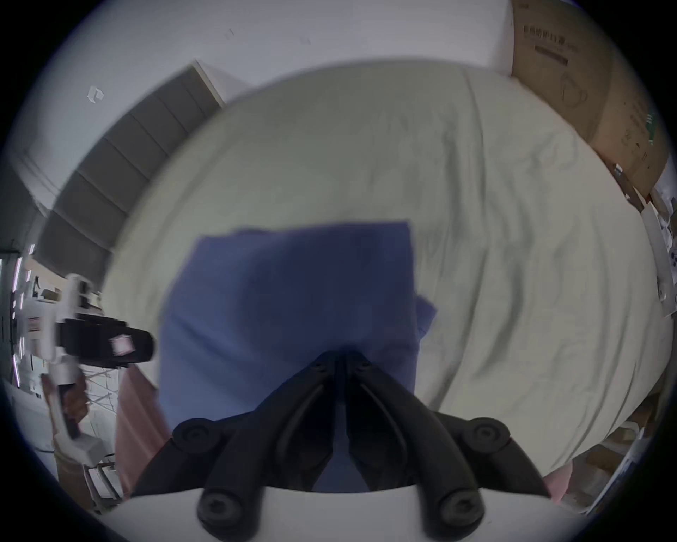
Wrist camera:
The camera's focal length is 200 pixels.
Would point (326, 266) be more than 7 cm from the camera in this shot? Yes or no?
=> yes
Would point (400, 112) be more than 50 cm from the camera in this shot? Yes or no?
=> no
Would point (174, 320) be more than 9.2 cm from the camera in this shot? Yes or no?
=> yes
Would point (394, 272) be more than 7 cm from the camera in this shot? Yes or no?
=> yes
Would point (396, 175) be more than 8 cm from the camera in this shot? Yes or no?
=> yes
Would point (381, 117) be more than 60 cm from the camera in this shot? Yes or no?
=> no
